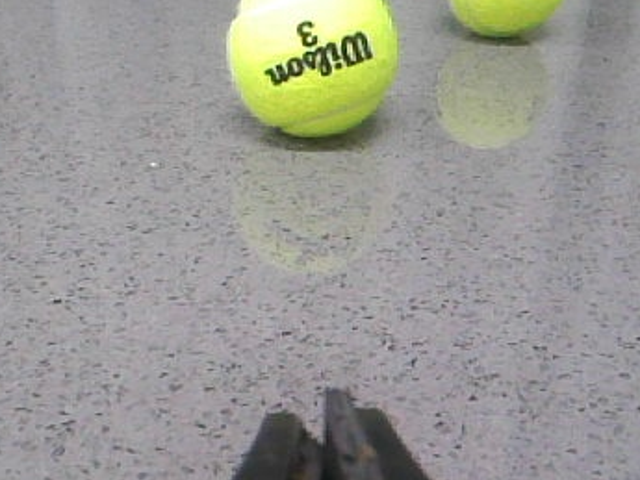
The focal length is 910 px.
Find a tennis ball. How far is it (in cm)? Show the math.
Location: (310, 37)
Edge pixels: (239, 13), (388, 87)
Span in the image = √((388 − 239)² + (87 − 13)²) = 166 px
True span ≈ 6.5 cm
Depth = focal length × true span ÷ span in the image = 910 × 6.5 ÷ 166 = 35.6 cm
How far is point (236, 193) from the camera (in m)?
0.330
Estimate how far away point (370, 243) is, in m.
0.298
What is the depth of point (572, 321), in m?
0.259
